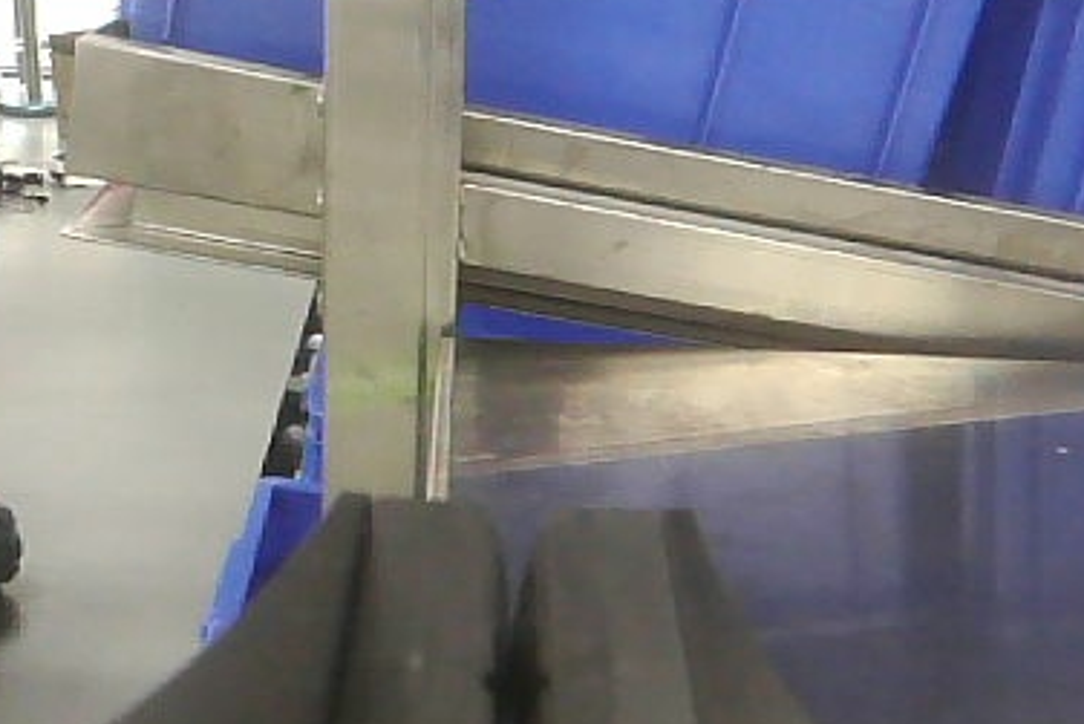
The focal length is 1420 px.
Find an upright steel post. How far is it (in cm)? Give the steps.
Location: (396, 70)
Endpoints: (327, 64), (463, 68)
Size in the image = √((463 - 327)² + (68 - 64)²) = 136 px
Physical size ≈ 6.1 cm
Distance = focal length · physical size / size in the image = 1420 · 6.1 / 136 = 63.7 cm
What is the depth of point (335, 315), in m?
0.660
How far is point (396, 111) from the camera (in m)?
0.645
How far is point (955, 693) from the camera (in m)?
0.391
